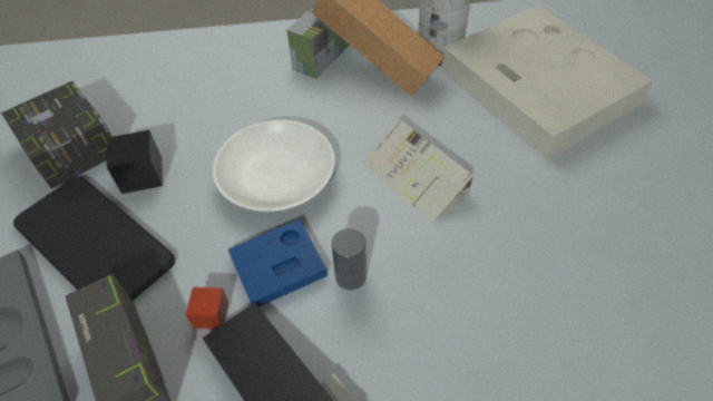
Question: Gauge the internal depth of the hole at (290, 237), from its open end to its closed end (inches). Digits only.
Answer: 0.2

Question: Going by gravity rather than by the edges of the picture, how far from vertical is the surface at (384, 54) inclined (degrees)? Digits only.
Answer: 0

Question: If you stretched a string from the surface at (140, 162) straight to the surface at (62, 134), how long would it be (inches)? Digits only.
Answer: 3.4

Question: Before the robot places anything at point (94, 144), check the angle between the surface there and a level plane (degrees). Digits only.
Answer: 90

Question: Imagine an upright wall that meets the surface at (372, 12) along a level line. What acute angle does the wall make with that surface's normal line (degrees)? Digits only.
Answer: 27

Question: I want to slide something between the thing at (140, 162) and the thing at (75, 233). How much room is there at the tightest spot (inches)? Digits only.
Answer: 0.5

